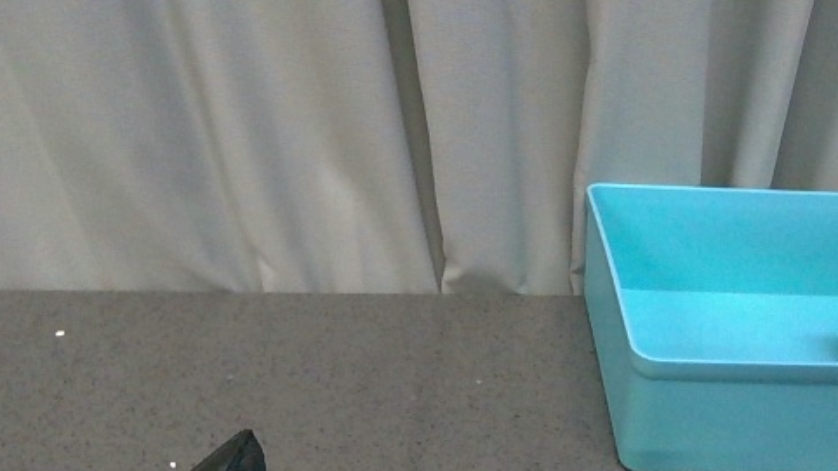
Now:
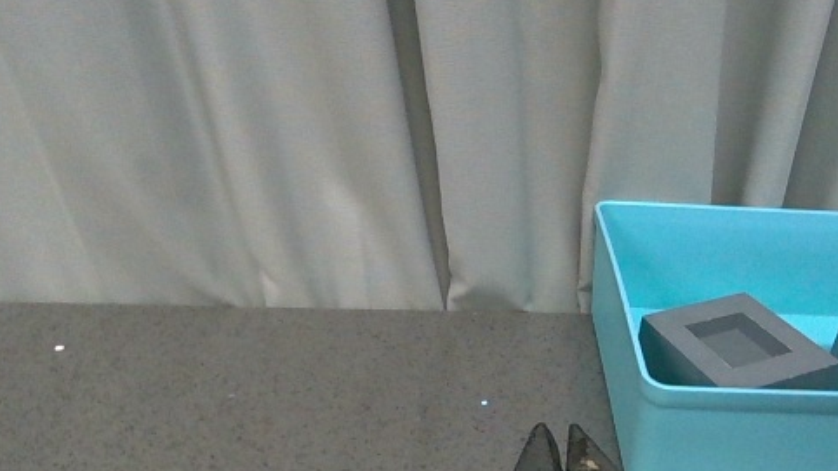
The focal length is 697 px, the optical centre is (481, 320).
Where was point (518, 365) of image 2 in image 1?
[512, 346]
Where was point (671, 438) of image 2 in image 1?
[661, 410]
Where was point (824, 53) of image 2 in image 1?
[810, 35]
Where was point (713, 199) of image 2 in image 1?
[702, 182]
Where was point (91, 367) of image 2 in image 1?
[91, 351]
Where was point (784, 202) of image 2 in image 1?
[772, 186]
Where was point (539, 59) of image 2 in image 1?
[529, 44]
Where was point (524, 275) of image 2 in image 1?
[517, 258]
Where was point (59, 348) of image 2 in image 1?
[60, 333]
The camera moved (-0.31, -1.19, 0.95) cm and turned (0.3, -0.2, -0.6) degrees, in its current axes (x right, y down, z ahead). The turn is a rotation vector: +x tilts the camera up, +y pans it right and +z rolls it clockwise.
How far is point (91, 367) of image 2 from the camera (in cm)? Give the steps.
In image 1: (91, 351)
Lens distortion: small
Without the rotation = (91, 351) rotated by (-0.3, 0.2, 0.6) degrees = (94, 351)
Disparity in y = 351 - 367 = -16 px
Pixels from centre = 351 - 320 = 31 px
Depth = (focal length * move down - pixels from centre * move ahead) / disparity = (697 * (-1.19) - 31 * 0.95) / (-16) = (-829.43 - 29.45) / (-16) = -858.88 / (-16) = 53.7 cm
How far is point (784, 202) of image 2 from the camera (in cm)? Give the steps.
In image 1: (772, 186)
Lens distortion: small
Without the rotation = (772, 186) rotated by (-0.3, 0.2, 0.6) degrees = (776, 193)
Disparity in y = 193 - 202 = -9 px, too small to triangulate
Depth by eye: about 60.3 cm
